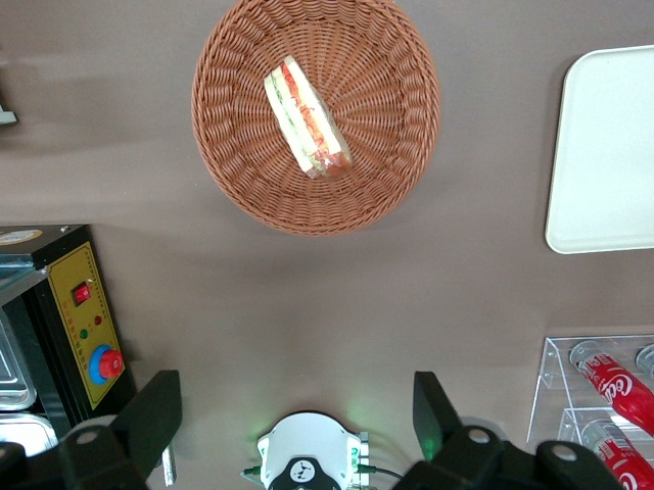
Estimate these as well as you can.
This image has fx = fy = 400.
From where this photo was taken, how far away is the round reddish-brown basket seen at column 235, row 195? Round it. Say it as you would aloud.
Fifty centimetres
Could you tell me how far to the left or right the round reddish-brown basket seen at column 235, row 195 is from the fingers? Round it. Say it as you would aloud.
Eleven centimetres to the left
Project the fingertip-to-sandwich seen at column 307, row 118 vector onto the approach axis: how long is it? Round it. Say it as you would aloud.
Twenty-nine centimetres
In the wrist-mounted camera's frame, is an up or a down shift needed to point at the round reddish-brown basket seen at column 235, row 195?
Up
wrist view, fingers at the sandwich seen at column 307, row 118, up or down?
Up
